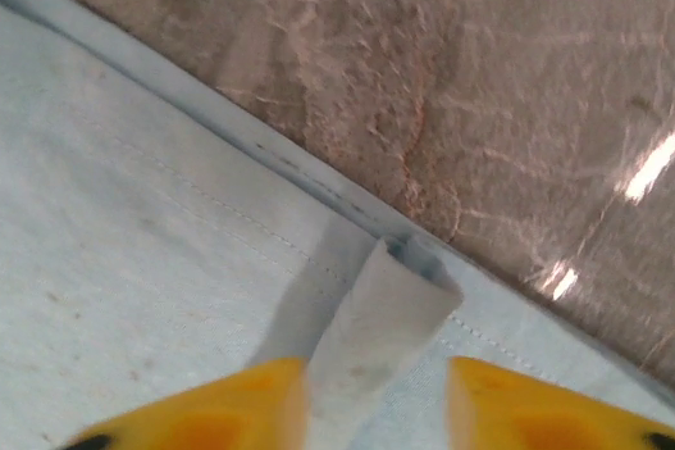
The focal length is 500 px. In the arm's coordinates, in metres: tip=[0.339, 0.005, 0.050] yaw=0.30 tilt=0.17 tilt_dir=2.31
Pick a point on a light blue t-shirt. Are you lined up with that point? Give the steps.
Light blue t-shirt: pixel (114, 248)
Going straight down, the gripper lands at: (384, 316)
Offset right in the image ≈ -0.069 m
Offset up in the image ≈ 0.012 m
Image right, in the arm's axes = (cos(yaw), sin(yaw)) = (cos(0.30), sin(0.30)) = (0.955, 0.296)
Image up, in the arm's axes = (-sin(yaw), cos(yaw)) = (-0.296, 0.955)
Move = offset right × image right + offset up × image up = -0.069 × (0.955, 0.296) + 0.012 × (-0.296, 0.955) = (-0.069, -0.009) m
Target = tip + move = (0.339, 0.005) + (-0.069, -0.009) = (0.270, -0.004) m
Distance to move = √((-0.069)² + (-0.009)²) = 0.070 m
Lined up (within 0.02 m)? 0.070 ≥ 0.02, so no
